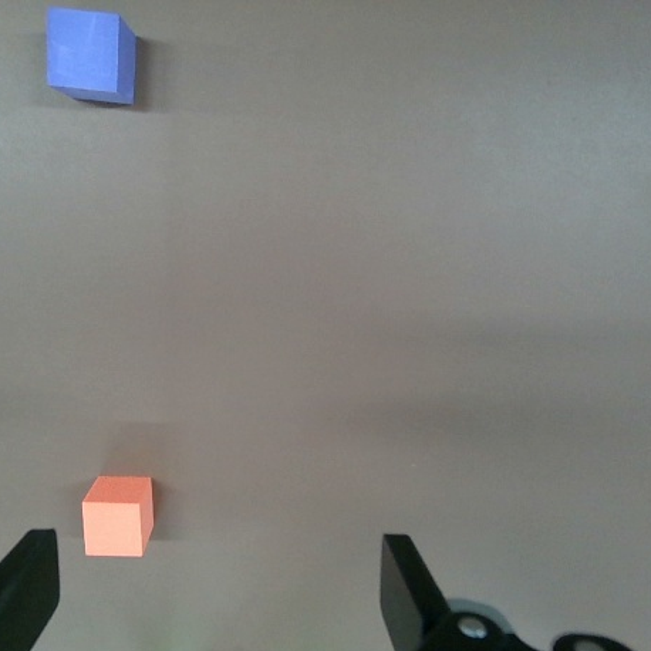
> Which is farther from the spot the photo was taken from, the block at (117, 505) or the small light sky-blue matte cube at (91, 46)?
the block
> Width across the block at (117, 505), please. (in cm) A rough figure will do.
7 centimeters
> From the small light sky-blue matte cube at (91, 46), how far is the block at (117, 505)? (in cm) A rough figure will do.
43 centimeters
